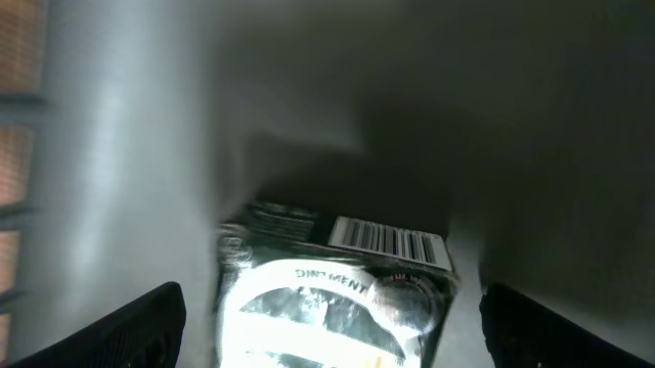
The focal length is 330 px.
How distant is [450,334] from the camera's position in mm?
107

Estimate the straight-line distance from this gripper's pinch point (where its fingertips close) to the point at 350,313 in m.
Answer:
0.015

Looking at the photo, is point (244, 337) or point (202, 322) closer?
point (244, 337)

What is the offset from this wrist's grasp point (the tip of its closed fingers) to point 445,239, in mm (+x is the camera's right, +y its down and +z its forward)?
(35, -17, 4)

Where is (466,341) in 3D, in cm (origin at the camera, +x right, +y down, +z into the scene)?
(4.4, 5.1, 10.6)

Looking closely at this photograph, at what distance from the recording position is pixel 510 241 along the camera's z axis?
96 millimetres

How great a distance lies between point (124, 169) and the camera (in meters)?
0.110

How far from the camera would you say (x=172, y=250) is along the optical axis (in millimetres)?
118

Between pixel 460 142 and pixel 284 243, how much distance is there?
0.180 ft

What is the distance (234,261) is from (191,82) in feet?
0.183

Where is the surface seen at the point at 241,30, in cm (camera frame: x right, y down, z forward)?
(-2.5, -4.4, 9.4)

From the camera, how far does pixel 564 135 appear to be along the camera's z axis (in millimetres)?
86

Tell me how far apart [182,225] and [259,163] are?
37mm

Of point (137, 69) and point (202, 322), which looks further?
point (202, 322)

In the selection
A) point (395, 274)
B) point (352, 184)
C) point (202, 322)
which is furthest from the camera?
point (202, 322)

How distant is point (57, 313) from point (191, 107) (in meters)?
0.096

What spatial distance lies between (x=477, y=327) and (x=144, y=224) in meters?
0.117

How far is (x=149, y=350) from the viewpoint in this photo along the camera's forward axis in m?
0.084

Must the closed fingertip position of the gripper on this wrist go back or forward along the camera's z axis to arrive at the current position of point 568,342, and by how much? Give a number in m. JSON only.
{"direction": "back", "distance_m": 0.031}

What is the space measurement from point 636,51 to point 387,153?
6.3 centimetres

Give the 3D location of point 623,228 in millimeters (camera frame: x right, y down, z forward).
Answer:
(79, 12, 89)

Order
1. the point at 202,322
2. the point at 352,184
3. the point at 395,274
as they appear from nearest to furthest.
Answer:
the point at 395,274, the point at 352,184, the point at 202,322

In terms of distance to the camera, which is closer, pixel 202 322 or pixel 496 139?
pixel 496 139

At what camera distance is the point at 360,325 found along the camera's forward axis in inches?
3.22

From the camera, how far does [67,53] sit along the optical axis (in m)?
0.099

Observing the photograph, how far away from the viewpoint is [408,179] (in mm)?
97

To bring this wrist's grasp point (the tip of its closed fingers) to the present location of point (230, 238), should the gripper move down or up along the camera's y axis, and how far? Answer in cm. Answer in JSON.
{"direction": "up", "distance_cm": 2.0}
